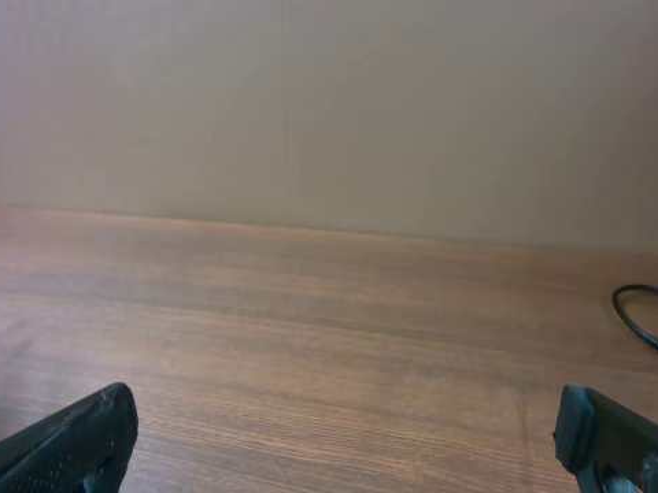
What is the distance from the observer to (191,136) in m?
0.648

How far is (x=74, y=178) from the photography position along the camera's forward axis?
2.386 feet

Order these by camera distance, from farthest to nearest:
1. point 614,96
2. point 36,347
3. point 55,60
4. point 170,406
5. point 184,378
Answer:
point 55,60, point 614,96, point 36,347, point 184,378, point 170,406

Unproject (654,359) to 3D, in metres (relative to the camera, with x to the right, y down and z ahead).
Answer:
(0.290, 0.101, 0.377)

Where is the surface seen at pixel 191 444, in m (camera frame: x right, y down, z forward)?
(-0.096, 0.140, 0.318)

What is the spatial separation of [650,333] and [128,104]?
70.6 centimetres

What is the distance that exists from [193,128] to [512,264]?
0.471 metres

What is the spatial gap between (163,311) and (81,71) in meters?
0.403

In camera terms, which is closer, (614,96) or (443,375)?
(443,375)

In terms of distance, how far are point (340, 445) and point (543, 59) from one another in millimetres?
471

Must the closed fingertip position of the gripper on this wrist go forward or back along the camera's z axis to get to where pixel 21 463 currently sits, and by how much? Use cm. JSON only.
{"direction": "back", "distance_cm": 2.9}

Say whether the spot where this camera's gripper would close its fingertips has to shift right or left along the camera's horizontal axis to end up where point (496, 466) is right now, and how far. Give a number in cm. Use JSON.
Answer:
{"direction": "right", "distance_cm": 10.8}

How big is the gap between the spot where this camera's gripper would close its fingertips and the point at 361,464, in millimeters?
231

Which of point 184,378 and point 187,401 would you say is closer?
point 187,401

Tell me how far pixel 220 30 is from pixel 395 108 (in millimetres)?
247

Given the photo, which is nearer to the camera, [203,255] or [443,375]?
[443,375]

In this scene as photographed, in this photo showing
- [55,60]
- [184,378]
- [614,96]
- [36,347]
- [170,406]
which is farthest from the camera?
[55,60]

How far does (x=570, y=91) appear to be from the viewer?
506 mm

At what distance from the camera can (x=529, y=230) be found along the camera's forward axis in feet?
1.922

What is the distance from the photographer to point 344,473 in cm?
29.2

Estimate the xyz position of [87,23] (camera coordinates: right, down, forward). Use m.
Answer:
(-0.326, -0.302, 0.614)

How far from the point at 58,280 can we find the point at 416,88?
0.489m

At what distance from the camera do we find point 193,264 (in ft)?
1.849

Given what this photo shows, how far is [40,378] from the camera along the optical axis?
38.4cm

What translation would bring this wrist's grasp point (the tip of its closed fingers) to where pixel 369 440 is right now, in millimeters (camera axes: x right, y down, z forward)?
(24, 103, 220)

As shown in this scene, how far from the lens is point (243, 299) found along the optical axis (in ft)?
1.607

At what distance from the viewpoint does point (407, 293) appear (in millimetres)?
489
